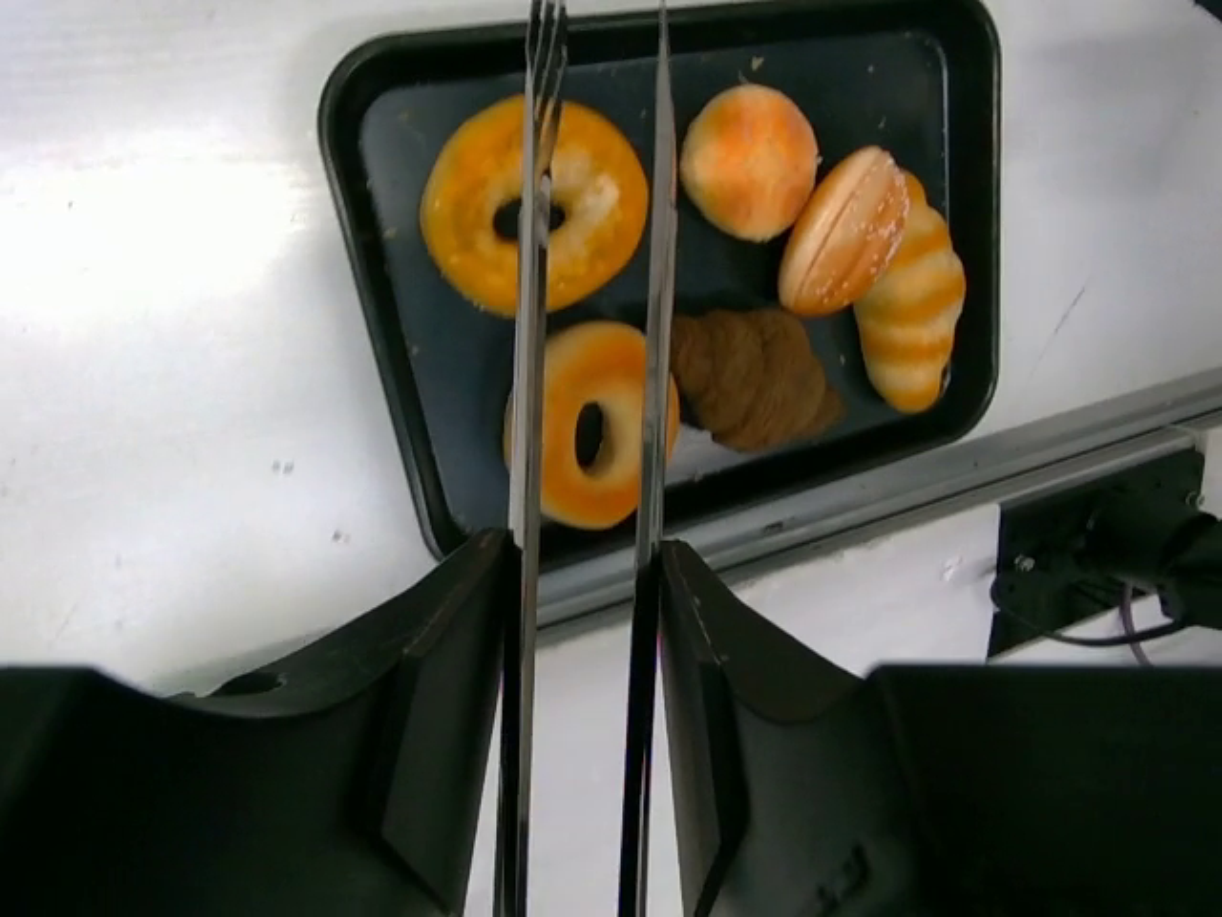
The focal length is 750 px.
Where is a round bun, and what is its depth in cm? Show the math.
Pixel: (749, 161)
Edges: (711, 220), (790, 101)
Apparent size = sqrt((790 - 711)**2 + (220 - 101)**2) = 143 px
Physical size ~ 6.3 cm
Distance from the camera = focal length * physical size / apparent size = 750 * 6.3 / 143 = 33.0 cm
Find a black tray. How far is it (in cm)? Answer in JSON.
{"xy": [898, 75], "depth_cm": 38.7}
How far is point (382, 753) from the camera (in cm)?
7.2
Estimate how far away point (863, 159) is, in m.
0.342
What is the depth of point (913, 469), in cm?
47.1
